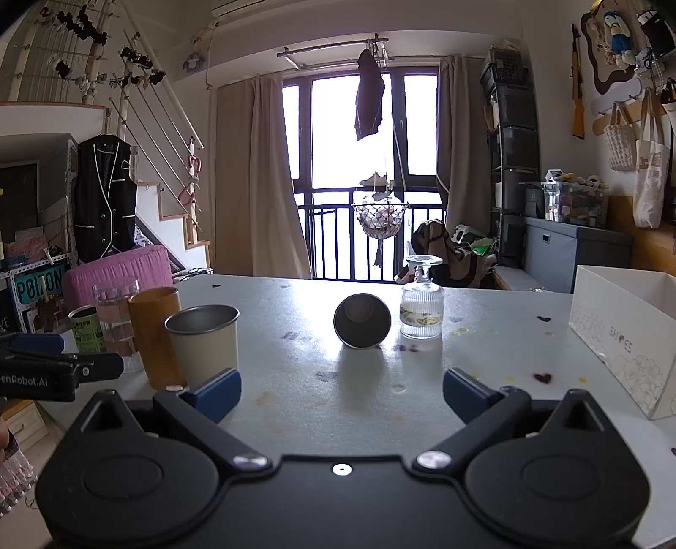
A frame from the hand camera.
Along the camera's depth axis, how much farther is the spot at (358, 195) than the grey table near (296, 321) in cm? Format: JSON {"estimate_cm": 214.2}
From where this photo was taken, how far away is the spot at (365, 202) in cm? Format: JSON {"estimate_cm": 203.8}
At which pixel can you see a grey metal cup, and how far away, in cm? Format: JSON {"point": [361, 320], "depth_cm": 45.7}
